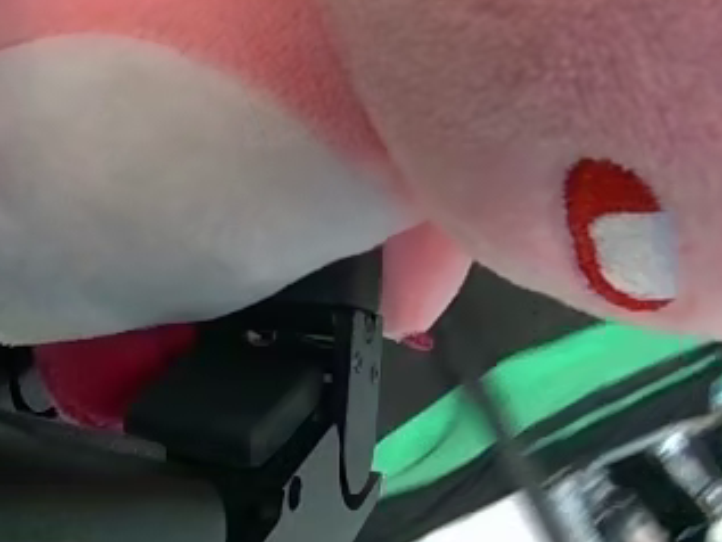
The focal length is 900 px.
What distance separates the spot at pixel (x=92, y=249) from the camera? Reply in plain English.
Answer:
The camera is 8.6 centimetres from the spot at pixel (x=92, y=249).
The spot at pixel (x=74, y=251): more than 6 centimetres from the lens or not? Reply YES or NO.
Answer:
YES
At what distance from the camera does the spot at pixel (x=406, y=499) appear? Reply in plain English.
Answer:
Estimated at 91.0 centimetres.
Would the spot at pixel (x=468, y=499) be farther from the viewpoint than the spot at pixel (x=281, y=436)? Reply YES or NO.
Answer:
YES
